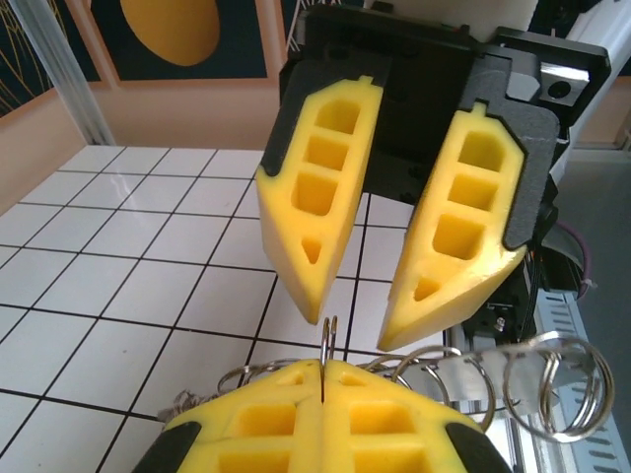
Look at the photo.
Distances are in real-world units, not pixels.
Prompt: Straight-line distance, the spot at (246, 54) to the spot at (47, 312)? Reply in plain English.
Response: The estimated distance from the spot at (47, 312) to the spot at (246, 54) is 20.0 inches.

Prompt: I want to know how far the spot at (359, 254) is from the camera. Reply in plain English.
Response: Seen from the camera, the spot at (359, 254) lies at a depth of 20.0 inches.

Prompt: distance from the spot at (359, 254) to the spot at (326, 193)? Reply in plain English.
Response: The segment joining the spot at (359, 254) and the spot at (326, 193) has a length of 16.1 inches.

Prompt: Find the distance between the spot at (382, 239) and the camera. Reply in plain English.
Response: The camera's distance to the spot at (382, 239) comes out to 20.6 inches.

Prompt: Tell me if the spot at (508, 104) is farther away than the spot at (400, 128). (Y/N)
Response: N.

